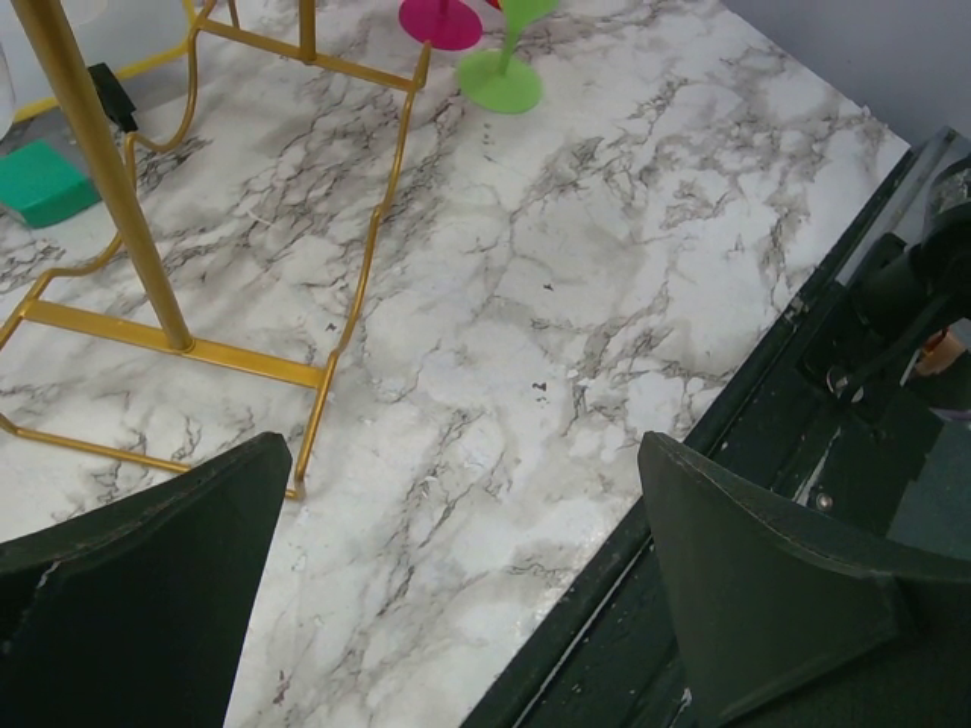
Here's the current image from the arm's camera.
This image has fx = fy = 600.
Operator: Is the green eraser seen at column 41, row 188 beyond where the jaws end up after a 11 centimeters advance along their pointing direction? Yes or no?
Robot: yes
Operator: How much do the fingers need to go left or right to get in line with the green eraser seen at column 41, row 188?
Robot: left: 0.257 meters
